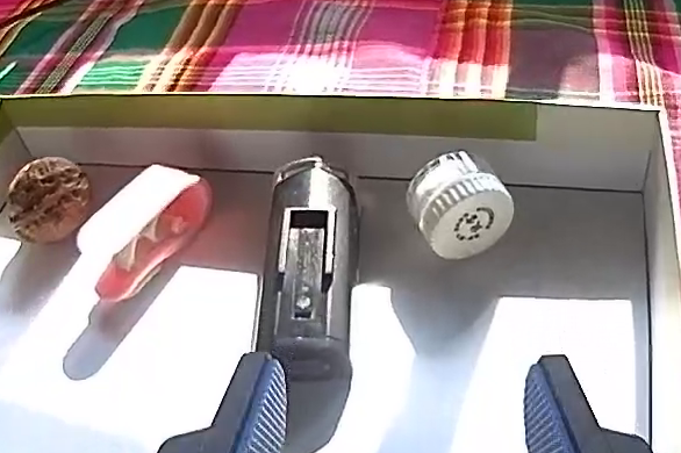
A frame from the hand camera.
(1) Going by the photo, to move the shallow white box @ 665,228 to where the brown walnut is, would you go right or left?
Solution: Left.
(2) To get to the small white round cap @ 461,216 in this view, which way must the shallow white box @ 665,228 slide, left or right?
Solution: Left.
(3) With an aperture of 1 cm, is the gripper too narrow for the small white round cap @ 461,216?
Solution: Yes.
